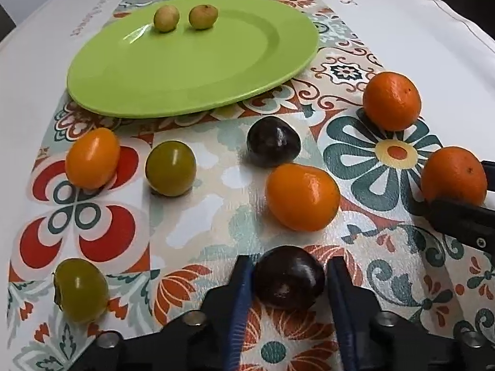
**Question:** width check, the orange fruit seen at (x=302, y=194) vs 6 cm: is it wider
1) Yes
2) No
**Answer:** 2

**Question:** Which one is more distant from the lens: the orange fruit seen at (x=302, y=194) or the green plate seen at (x=130, y=72)?
1) the green plate
2) the orange fruit
**Answer:** 1

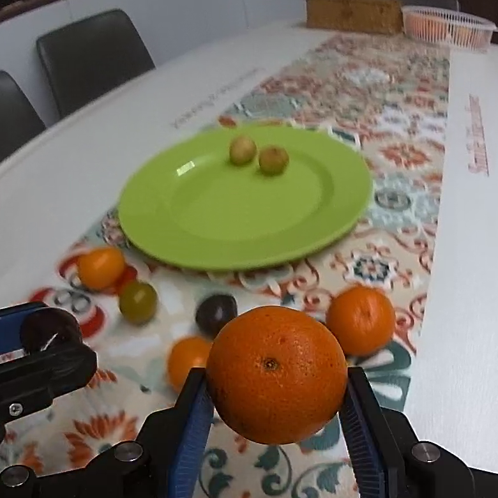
**Question:** width check, the orange seen at (x=275, y=366) vs 2 cm: is it wider
1) No
2) Yes
**Answer:** 2

**Question:** Which one is more distant from the lens: the plate seen at (x=193, y=210) or the dark fruit seen at (x=214, y=311)?
1) the dark fruit
2) the plate
**Answer:** 2

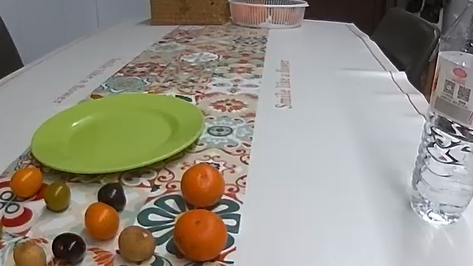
**Question:** width check, the small orange fruit seen at (x=199, y=235) vs 8 cm: is it wider
1) Yes
2) No
**Answer:** 2

**Question:** Which one is more distant from the lens: the green plate seen at (x=123, y=131) or the small orange fruit seen at (x=199, y=235)?
1) the green plate
2) the small orange fruit
**Answer:** 1

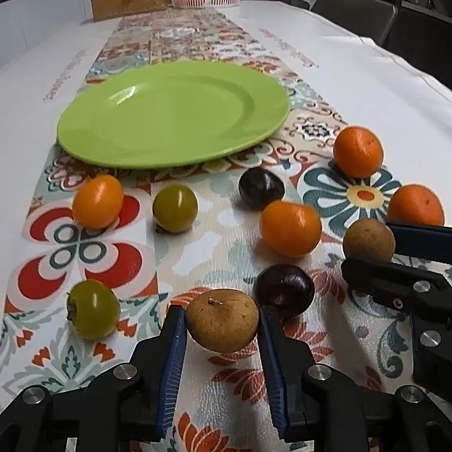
**Question:** Which one is more distant from the lens: the orange fruit seen at (x=291, y=228) or the green plate seen at (x=176, y=112)?
1) the green plate
2) the orange fruit
**Answer:** 1

